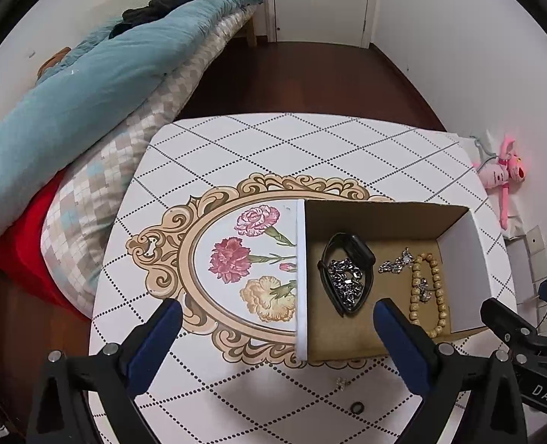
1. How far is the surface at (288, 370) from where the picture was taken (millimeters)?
About 176 millimeters
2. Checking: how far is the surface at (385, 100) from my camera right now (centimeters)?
About 112.5 centimeters
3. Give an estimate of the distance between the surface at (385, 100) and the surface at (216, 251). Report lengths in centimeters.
About 137.6 centimeters
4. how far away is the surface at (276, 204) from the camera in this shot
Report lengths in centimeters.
About 26.0 centimeters
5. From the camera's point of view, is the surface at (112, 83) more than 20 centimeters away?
Yes
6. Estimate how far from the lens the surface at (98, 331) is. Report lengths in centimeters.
About 18.9 centimeters
